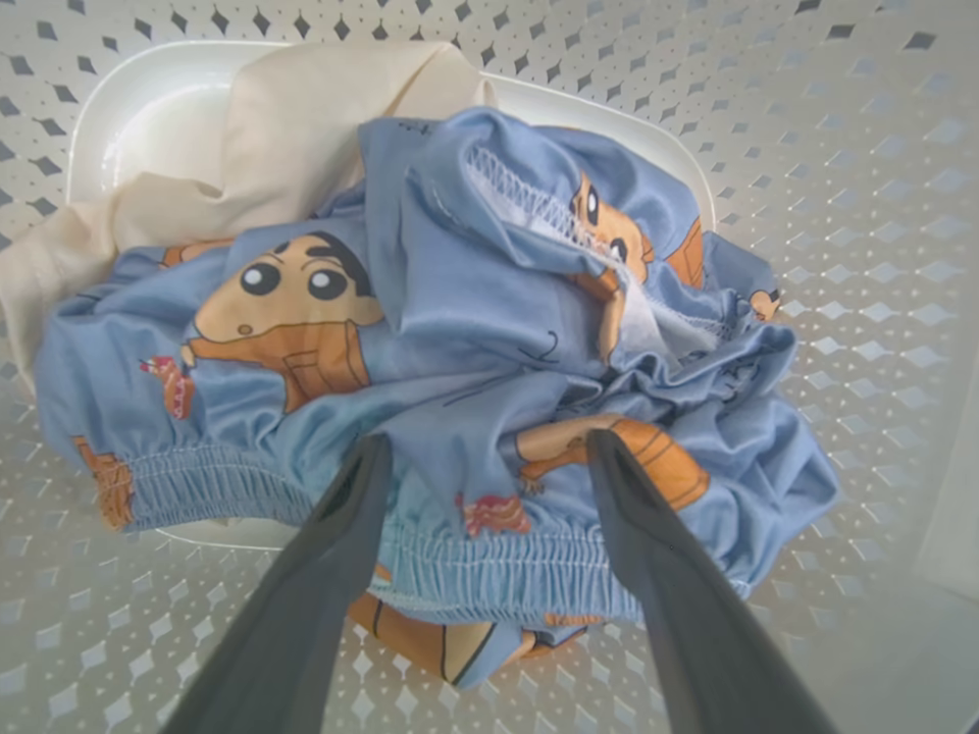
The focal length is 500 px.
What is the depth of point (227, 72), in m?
0.13
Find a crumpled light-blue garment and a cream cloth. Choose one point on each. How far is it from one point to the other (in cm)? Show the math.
Crumpled light-blue garment: pixel (462, 335), depth: about 9.6 cm
Cream cloth: pixel (290, 134), depth: about 11.8 cm
Difference in the image plane: about 6.4 cm
Depth difference = 11.8 - 9.6 = 2.2 cm
Total distance = sqrt(difference in the image plane^2 + depth difference^2) = sqrt(6.4^2 + 2.2^2) = 6.8 cm
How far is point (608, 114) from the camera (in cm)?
16.3
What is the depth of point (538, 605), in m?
0.10
